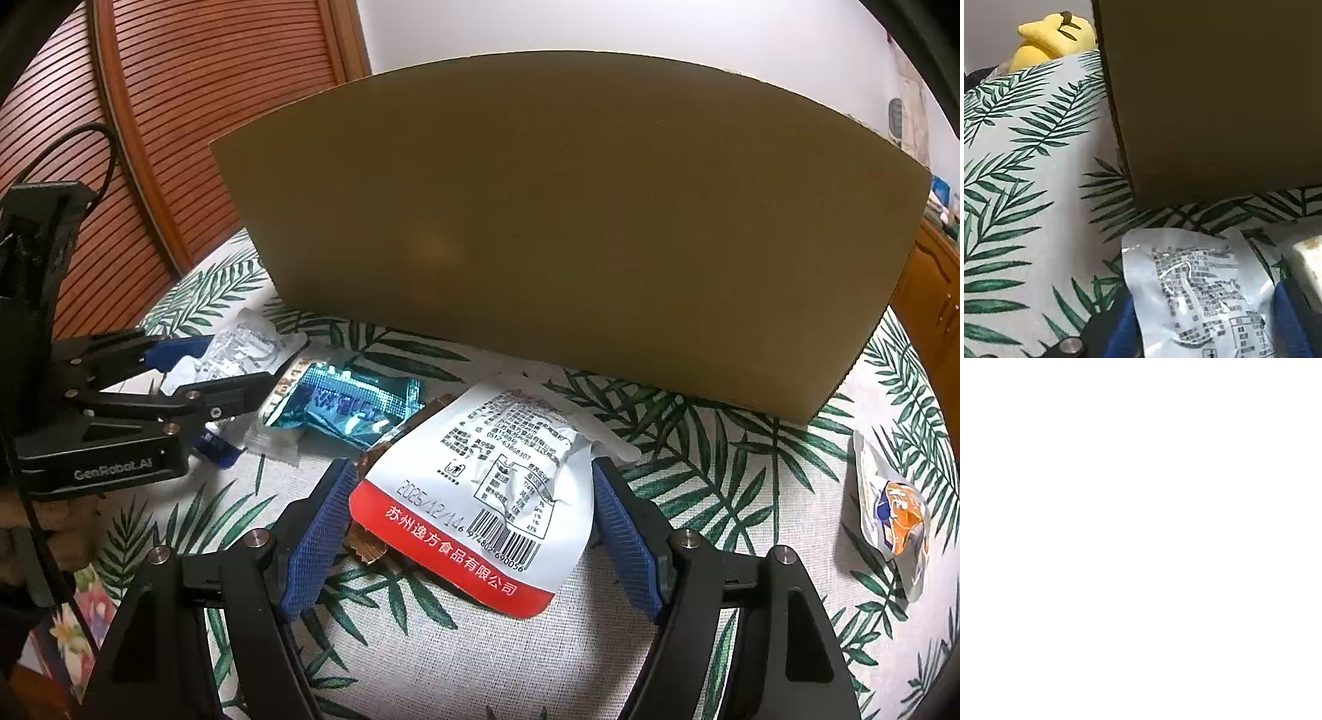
depth at the yellow plush toy @ (x=1056, y=37)	76.4 centimetres.
more distant of the surface at (x=1049, y=51) / the leaf-print tablecloth @ (x=982, y=237)	The surface at (x=1049, y=51).
the surface at (x=1204, y=64) / the leaf-print tablecloth @ (x=982, y=237) distance	15.3 centimetres.
the surface at (x=1204, y=64) distance from viewpoint	10.1 centimetres.
depth to the surface at (x=1112, y=231)	15.2 centimetres.
